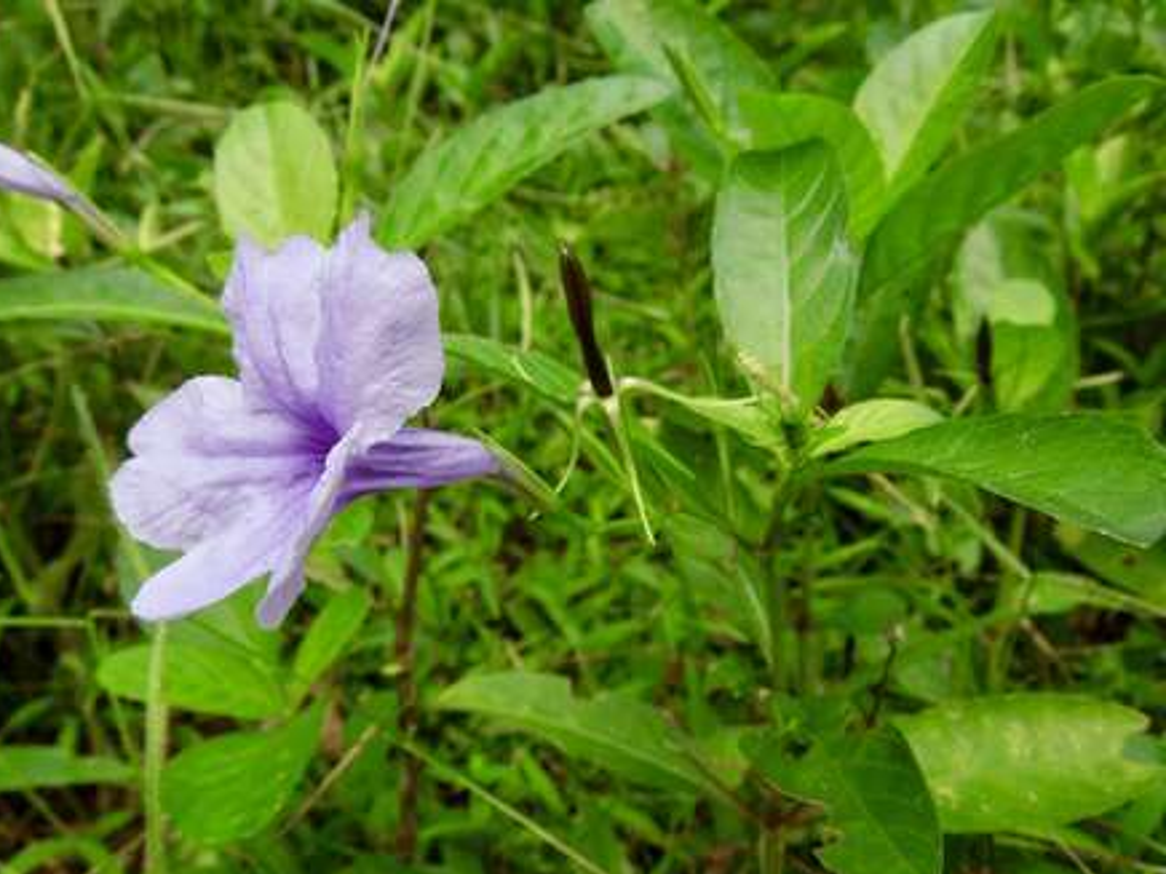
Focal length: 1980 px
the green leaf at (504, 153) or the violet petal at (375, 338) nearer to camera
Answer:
The violet petal
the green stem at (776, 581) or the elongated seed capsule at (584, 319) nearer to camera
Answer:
The elongated seed capsule
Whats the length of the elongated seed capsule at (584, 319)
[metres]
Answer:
0.019m
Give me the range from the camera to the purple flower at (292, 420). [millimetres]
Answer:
259mm
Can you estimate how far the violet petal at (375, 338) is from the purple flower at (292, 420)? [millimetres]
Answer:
27mm
